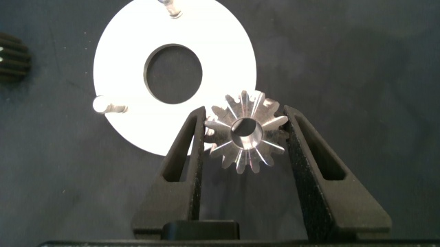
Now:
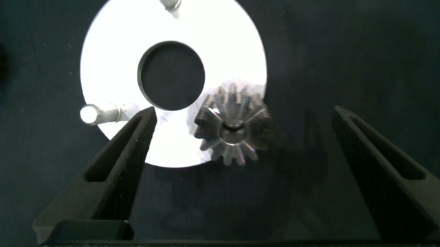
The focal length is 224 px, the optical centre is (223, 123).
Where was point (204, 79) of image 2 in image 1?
[201, 77]
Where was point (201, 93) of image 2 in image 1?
[198, 89]
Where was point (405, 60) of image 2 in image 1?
[378, 60]
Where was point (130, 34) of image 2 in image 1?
[139, 38]
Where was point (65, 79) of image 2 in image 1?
[80, 77]
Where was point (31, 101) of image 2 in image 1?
[50, 97]
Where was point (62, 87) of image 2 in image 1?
[78, 84]
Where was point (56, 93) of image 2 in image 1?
[72, 90]
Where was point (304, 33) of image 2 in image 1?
[290, 37]
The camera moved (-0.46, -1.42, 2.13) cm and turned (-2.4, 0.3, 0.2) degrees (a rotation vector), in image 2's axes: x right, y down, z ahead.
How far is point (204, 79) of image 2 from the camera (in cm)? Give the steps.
Match in image 1: (201, 77)
Lens distortion: small
Without the rotation = (201, 77) rotated by (2.4, -0.3, -0.2) degrees = (199, 67)
Disparity in y = 67 − 79 = -12 px
Pixels from centre = 67 − 123 = -56 px
Depth = (focal length × move down − pixels from centre × move ahead) ÷ disparity = (224 × (-1.42) − (-56) × 2.13) ÷ (-12) = (-318.08 − (-119.28)) ÷ (-12) = -198.8 ÷ (-12) = 16.6 cm
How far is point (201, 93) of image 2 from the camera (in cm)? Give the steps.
Match in image 1: (198, 89)
Lens distortion: small
Without the rotation = (198, 89) rotated by (2.4, -0.3, -0.2) degrees = (196, 79)
Disparity in y = 79 − 93 = -14 px
Pixels from centre = 79 − 123 = -44 px
Depth = (focal length × move down − pixels from centre × move ahead) ÷ disparity = (224 × (-1.42) − (-44) × 2.13) ÷ (-14) = (-318.08 − (-93.72)) ÷ (-14) = -224.36 ÷ (-14) = 16.0 cm
